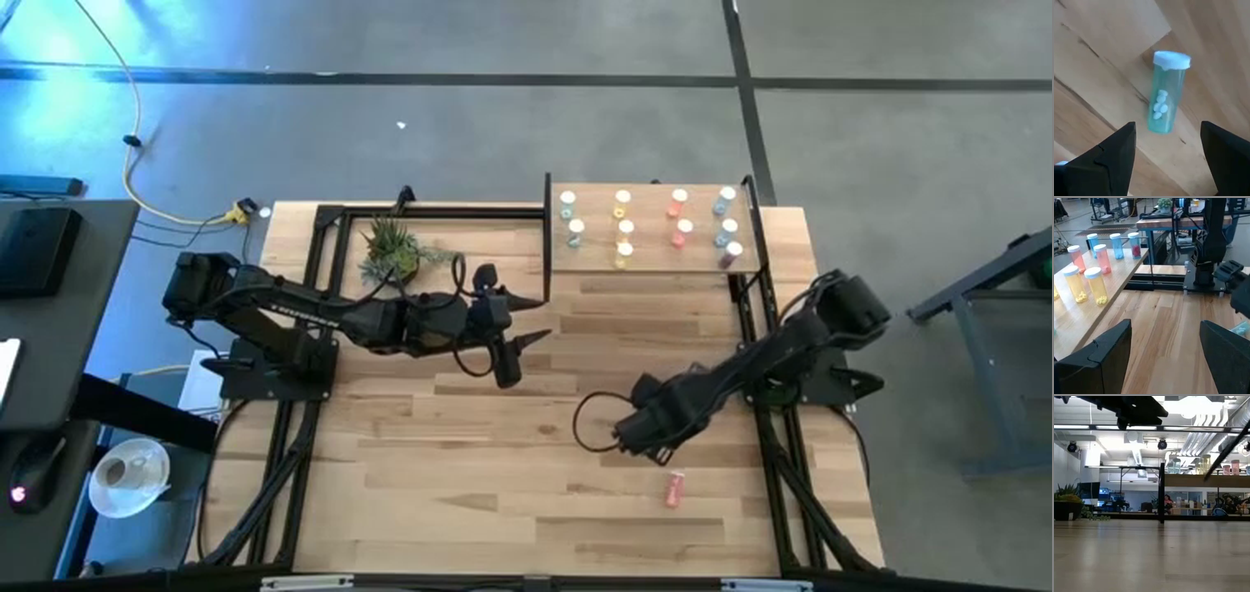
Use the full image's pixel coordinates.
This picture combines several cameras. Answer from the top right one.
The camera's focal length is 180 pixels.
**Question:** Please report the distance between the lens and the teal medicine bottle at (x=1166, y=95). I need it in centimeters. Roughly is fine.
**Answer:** 15 cm.

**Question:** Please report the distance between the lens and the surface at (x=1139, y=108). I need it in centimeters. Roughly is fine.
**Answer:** 16 cm.

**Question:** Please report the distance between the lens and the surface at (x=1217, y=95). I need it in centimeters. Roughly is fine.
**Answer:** 18 cm.

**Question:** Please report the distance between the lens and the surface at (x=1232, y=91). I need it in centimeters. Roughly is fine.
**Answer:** 18 cm.

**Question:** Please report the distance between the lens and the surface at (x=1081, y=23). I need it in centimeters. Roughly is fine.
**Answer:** 12 cm.

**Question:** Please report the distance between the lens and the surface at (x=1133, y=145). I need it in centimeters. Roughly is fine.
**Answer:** 10 cm.

